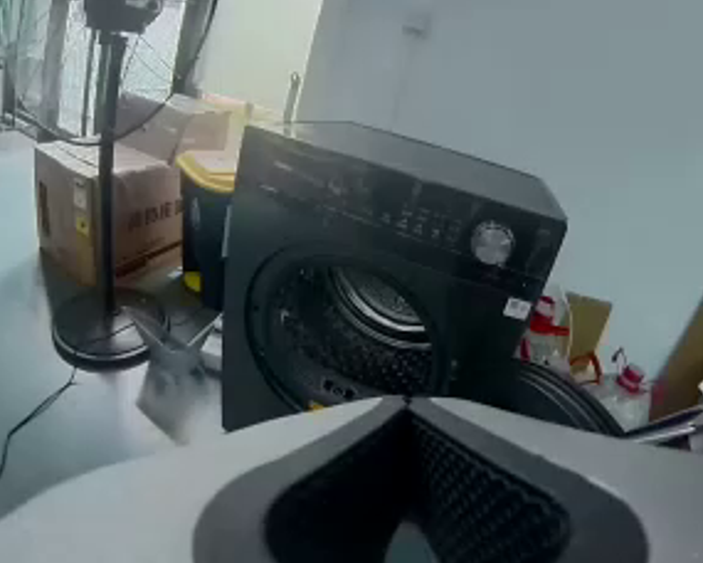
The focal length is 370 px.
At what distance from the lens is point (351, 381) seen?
864 millimetres

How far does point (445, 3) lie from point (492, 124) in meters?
0.454

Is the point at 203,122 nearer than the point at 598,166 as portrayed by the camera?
No

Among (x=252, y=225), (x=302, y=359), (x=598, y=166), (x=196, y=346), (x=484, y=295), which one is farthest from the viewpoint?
(x=196, y=346)

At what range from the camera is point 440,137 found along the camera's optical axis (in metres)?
1.194

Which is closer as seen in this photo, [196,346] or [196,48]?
[196,346]

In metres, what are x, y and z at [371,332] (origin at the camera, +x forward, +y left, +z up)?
(0.936, -0.048, -0.127)

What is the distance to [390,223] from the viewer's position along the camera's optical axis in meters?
0.591

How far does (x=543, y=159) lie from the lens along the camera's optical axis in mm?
1090

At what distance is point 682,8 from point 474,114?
0.812m

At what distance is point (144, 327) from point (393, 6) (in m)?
1.399

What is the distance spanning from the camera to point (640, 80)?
86.9 cm

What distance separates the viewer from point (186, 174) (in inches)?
51.31

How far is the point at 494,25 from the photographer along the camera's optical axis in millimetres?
982

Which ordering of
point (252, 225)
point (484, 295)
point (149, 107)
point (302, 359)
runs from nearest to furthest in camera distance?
1. point (484, 295)
2. point (252, 225)
3. point (302, 359)
4. point (149, 107)

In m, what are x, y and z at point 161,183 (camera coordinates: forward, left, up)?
(1.470, 0.809, 0.388)

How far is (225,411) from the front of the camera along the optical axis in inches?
40.15

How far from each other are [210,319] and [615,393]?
141.3 cm

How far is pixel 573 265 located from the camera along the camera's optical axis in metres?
1.187

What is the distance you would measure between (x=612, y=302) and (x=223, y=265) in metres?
1.468

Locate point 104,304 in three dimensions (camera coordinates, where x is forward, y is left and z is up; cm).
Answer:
(122.9, 86.9, -10.4)

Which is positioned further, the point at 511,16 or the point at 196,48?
the point at 196,48

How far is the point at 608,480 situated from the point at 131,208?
1.639 m
